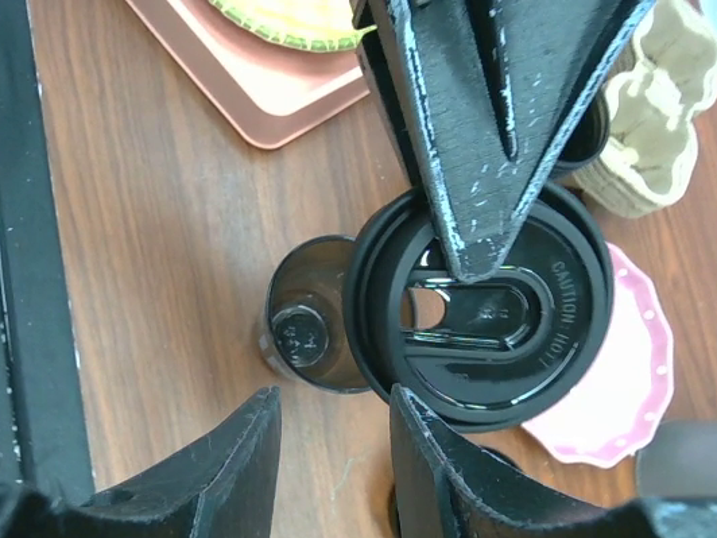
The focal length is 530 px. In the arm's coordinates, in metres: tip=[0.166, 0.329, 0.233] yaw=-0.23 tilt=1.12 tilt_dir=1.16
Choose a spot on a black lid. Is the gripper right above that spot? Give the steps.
Black lid: pixel (520, 333)
Going straight down, the gripper lands at: (218, 422)
Offset right in the image ≈ 0.059 m
Offset up in the image ≈ 0.021 m
Image right, in the arm's axes = (cos(yaw), sin(yaw)) = (cos(-0.23), sin(-0.23)) = (0.974, -0.228)
Image up, in the arm's axes = (-sin(yaw), cos(yaw)) = (0.228, 0.974)
Move = offset right · image right + offset up · image up = 0.059 · (0.974, -0.228) + 0.021 · (0.228, 0.974) = (0.062, 0.007) m
New position = tip + move = (0.166, 0.329) + (0.062, 0.007) = (0.228, 0.336) m
Length of the move = √(0.062² + 0.007²) = 0.062 m
Lined up (within 0.02 m)? 0.062 ≥ 0.02, so no
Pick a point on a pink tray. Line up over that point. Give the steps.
Pink tray: pixel (607, 418)
Going straight down, the gripper lands at: (218, 422)
Offset right in the image ≈ 0.327 m
Offset up in the image ≈ 0.008 m
Image right, in the arm's axes = (cos(yaw), sin(yaw)) = (cos(-0.23), sin(-0.23)) = (0.974, -0.228)
Image up, in the arm's axes = (-sin(yaw), cos(yaw)) = (0.228, 0.974)
Move = offset right · image right + offset up · image up = 0.327 · (0.974, -0.228) + 0.008 · (0.228, 0.974) = (0.320, -0.067) m
New position = tip + move = (0.166, 0.329) + (0.320, -0.067) = (0.486, 0.262) m
Length of the move = √(0.320² + (-0.067)²) = 0.327 m
Lined up already (within 0.02 m)? 0.327 ≥ 0.02, so no
